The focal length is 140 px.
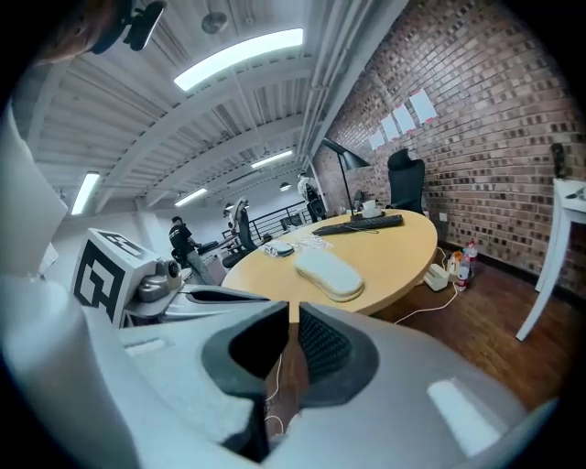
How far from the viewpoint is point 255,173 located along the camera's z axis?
4763 mm

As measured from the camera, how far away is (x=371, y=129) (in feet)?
5.148

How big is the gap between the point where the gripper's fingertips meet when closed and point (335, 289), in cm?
18.6

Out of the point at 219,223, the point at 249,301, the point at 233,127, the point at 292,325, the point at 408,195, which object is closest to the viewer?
the point at 249,301

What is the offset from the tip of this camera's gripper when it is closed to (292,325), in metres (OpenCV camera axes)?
(0.003, 0.120, 0.125)

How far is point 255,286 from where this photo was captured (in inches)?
16.82

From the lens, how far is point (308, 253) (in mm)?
462

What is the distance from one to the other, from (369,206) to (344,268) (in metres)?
0.533

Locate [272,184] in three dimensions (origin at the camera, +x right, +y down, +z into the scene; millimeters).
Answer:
(-819, -1816, 4940)

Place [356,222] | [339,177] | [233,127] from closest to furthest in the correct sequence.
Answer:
[356,222] → [233,127] → [339,177]

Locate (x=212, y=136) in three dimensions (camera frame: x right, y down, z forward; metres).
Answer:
(-1.763, -2.088, 2.377)

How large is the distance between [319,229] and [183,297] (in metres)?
0.701

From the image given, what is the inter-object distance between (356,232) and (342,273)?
348mm

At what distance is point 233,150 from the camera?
9.141 feet

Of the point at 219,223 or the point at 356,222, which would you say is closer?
the point at 356,222

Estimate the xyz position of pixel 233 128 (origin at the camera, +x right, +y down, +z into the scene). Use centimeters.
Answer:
(-130.9, -226.9, 243.2)

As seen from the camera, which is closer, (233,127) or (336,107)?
(336,107)

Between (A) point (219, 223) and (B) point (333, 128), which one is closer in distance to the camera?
(B) point (333, 128)

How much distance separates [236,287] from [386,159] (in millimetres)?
2228

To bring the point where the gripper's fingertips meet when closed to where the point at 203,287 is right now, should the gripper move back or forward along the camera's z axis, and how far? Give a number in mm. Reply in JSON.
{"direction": "forward", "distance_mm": 38}

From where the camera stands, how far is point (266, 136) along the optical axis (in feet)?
9.057

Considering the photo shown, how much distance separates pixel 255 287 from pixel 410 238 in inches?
20.17

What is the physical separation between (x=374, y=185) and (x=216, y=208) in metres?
5.210

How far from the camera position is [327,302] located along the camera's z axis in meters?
0.258

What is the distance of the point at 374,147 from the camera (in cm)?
170.6

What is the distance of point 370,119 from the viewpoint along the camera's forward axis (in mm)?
1477

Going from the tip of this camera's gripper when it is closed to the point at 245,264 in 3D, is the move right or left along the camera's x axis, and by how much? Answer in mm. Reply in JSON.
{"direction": "left", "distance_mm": 255}
